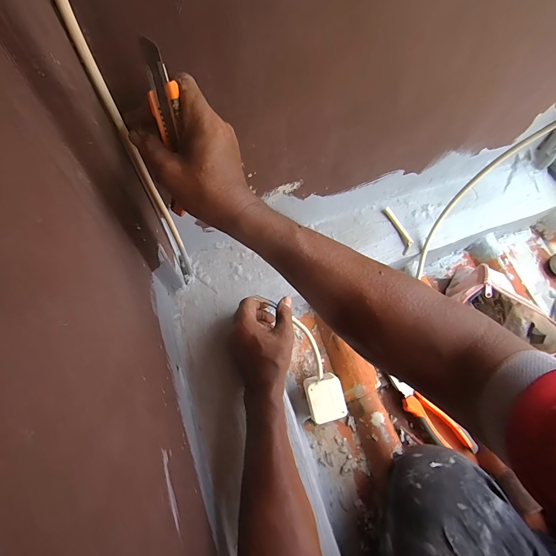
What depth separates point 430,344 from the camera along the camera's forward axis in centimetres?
27.4

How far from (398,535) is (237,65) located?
0.59 meters

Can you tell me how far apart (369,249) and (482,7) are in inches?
14.32

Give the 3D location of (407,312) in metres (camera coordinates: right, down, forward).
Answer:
(0.113, 0.030, 0.271)

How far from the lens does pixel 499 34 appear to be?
16.98 inches

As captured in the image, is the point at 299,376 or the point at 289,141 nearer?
the point at 289,141

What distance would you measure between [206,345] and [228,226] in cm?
25.7

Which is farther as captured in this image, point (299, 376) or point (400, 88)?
point (299, 376)

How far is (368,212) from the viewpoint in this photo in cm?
61.0

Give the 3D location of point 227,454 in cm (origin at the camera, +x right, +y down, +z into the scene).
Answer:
(-7.4, 26.1, 46.2)

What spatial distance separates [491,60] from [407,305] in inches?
17.48

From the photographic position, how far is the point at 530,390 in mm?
212

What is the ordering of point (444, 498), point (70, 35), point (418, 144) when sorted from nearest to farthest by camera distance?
point (70, 35)
point (444, 498)
point (418, 144)

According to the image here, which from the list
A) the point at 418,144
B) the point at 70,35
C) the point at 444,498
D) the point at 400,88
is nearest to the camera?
the point at 70,35

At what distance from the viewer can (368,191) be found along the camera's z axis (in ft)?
1.95

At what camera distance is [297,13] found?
43.5 centimetres

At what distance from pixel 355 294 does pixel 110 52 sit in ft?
1.02

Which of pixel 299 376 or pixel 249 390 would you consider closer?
pixel 249 390

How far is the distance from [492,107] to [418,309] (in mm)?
478

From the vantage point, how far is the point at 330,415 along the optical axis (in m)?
0.50

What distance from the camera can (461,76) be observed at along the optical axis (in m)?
0.47

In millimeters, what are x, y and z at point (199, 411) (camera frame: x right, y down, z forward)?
(-115, 195, 455)

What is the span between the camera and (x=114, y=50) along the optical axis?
279mm
